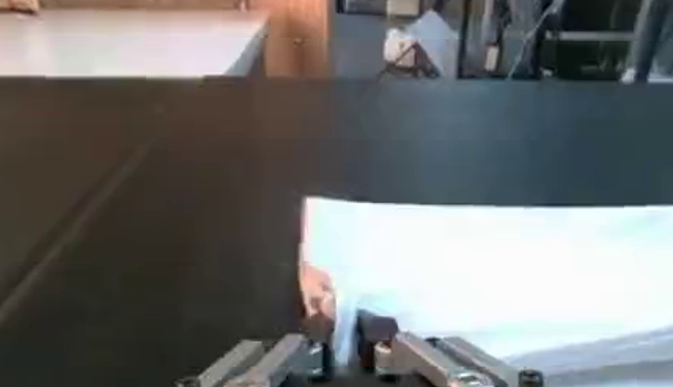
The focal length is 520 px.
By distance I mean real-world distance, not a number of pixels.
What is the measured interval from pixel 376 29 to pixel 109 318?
5587 millimetres

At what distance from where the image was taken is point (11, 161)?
39.8cm

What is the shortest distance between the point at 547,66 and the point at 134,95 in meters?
4.088

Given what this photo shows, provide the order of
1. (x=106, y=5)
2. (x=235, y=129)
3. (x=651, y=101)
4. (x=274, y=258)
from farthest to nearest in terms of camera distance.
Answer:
(x=106, y=5), (x=651, y=101), (x=235, y=129), (x=274, y=258)

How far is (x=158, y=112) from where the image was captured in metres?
0.503

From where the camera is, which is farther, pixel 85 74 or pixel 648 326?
pixel 85 74

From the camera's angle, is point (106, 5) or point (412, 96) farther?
point (106, 5)

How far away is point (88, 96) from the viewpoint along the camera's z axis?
21.32 inches

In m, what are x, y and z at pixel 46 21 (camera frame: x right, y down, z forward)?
(-0.558, -0.331, 0.980)

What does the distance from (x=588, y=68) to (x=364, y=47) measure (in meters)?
1.825

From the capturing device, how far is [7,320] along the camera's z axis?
9.29 inches

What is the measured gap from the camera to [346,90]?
569 millimetres

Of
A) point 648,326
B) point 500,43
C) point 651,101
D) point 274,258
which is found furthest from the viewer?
point 500,43

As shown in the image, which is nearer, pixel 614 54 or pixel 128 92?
pixel 128 92

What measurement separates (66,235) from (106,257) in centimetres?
3.9

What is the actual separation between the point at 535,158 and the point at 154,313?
0.313m

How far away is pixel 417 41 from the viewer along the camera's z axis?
3.224m

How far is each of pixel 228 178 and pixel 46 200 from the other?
12.2cm

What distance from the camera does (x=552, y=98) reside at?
55.5cm

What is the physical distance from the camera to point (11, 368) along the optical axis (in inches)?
8.25

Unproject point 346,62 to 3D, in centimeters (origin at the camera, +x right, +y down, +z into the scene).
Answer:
(7.8, -104.8, 418.2)

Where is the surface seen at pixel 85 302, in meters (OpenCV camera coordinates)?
(-0.123, 0.054, 0.249)

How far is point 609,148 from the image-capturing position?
0.435 m
